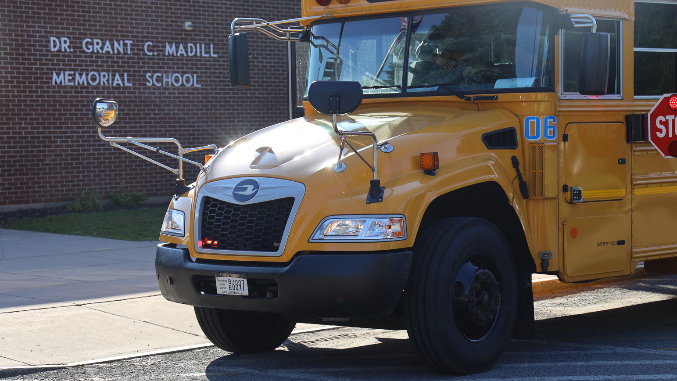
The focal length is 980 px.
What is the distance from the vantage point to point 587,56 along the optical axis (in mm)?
6375

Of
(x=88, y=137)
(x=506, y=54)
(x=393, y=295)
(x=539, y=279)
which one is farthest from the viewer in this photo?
(x=88, y=137)

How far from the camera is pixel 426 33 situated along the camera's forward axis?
22.7 feet

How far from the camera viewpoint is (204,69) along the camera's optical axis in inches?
706

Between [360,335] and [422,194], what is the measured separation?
236 cm

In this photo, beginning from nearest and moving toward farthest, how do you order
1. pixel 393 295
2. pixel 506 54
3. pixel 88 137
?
1. pixel 393 295
2. pixel 506 54
3. pixel 88 137

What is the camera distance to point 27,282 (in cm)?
967

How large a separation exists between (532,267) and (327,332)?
2048mm

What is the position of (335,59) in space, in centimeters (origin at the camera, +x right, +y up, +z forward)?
(-2, 99, 739)

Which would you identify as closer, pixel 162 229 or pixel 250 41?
pixel 162 229

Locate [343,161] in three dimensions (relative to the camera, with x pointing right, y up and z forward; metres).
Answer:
(0.03, 0.17, 5.82)

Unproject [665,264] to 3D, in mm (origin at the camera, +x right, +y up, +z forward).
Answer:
(2611, -590, 7824)

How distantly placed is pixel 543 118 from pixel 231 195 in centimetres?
219

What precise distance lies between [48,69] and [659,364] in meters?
12.0

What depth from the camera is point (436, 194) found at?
593 cm

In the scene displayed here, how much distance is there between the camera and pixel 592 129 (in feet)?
22.7

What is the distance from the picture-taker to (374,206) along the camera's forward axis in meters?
5.68

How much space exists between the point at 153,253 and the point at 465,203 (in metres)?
6.07

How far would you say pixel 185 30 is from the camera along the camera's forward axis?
1760cm

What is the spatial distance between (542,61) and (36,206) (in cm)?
1119

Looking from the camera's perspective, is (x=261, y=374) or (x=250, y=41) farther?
(x=250, y=41)

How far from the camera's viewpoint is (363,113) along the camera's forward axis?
6.91 meters
